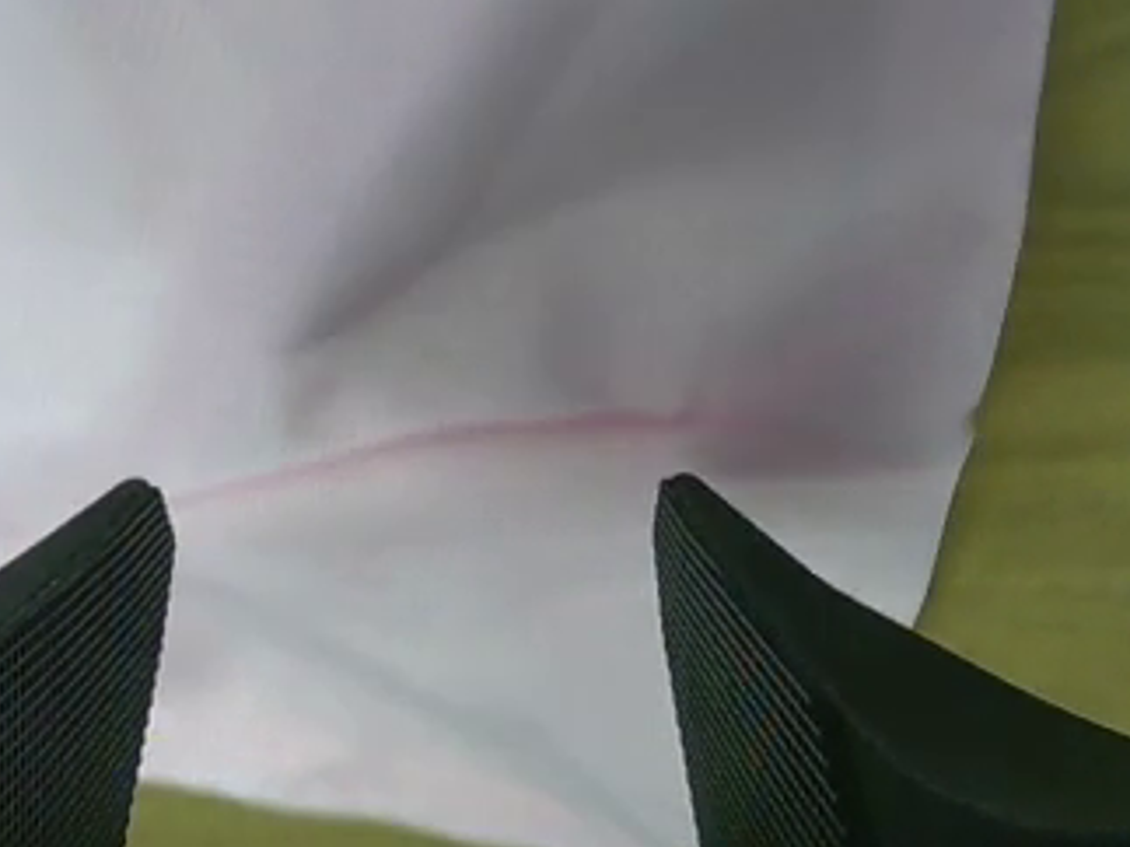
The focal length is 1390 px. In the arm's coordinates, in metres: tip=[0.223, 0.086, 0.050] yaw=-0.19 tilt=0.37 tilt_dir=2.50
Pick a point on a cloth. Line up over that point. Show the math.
Cloth: at (344, 8)
Going straight down, the gripper lands at: (492, 334)
Error right in the image ≈ -0.015 m
Error up in the image ≈ 0.043 m
Image right, in the arm's axes = (cos(yaw), sin(yaw)) = (cos(-0.19), sin(-0.19)) = (0.982, -0.189)
Image up, in the arm's axes = (-sin(yaw), cos(yaw)) = (0.189, 0.982)
Move = error right * image right + error up * image up = -0.015 * (0.982, -0.189) + 0.043 * (0.189, 0.982) = (-0.007, 0.045) m
New position = tip + move = (0.223, 0.086) + (-0.007, 0.045) = (0.216, 0.131) m
Length of the move = sqrt((-0.007)^2 + 0.045^2) = 0.046 m
Lined up to begin with (within 0.02 m)? 0.046 >= 0.02, so no
